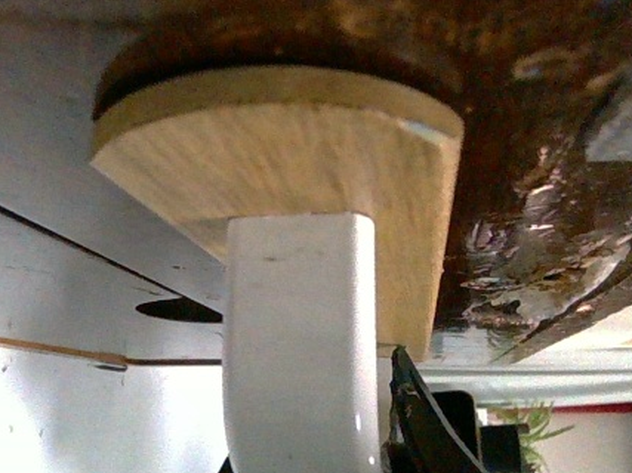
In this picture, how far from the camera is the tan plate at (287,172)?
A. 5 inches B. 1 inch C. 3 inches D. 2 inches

D

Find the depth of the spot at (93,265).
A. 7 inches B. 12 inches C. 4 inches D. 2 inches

C

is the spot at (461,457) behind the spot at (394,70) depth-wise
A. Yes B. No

A

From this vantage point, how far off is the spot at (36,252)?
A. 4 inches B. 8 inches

A

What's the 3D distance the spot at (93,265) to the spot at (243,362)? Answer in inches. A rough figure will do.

2 inches

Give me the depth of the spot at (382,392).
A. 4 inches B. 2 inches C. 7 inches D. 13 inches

A

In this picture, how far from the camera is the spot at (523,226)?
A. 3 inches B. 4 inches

A

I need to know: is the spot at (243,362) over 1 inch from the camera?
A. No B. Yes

B

